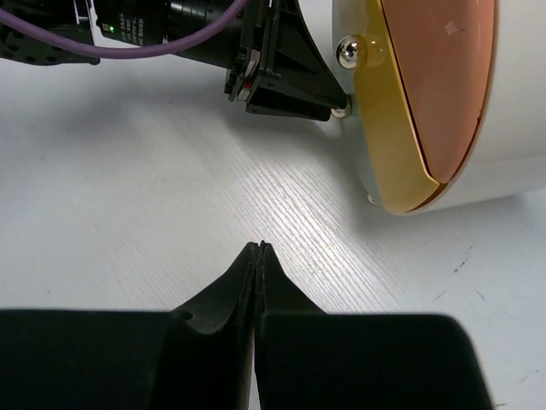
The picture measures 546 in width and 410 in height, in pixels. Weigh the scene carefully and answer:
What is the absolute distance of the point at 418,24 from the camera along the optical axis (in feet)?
0.56

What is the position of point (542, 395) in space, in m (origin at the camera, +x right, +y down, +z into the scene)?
(0.248, 0.175, 0.318)

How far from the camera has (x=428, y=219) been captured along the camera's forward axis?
1.172ft

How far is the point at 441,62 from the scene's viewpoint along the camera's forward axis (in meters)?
0.16

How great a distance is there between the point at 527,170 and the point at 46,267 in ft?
1.37

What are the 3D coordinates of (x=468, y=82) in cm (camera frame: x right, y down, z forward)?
(8.2, -5.1, 14.7)

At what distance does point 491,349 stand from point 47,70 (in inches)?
21.94

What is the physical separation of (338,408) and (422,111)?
184 mm

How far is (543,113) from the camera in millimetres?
159

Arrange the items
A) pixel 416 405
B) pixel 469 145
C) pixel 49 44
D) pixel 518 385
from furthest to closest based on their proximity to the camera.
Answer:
pixel 518 385
pixel 49 44
pixel 469 145
pixel 416 405

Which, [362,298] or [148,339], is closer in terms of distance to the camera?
[148,339]

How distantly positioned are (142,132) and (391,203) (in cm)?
27.7

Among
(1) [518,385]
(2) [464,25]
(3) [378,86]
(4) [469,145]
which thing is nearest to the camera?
(2) [464,25]

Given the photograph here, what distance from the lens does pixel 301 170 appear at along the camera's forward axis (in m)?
0.37

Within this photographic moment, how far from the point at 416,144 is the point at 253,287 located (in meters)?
0.14

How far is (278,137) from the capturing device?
382mm

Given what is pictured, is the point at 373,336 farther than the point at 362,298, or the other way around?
the point at 362,298

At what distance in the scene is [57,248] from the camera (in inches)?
14.26

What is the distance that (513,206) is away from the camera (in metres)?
0.36

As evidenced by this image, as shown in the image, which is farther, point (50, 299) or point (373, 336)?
point (50, 299)

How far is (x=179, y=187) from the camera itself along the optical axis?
0.37 meters

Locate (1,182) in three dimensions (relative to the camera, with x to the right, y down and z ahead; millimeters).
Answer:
(-294, -24, 381)

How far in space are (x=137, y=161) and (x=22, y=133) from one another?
138 mm
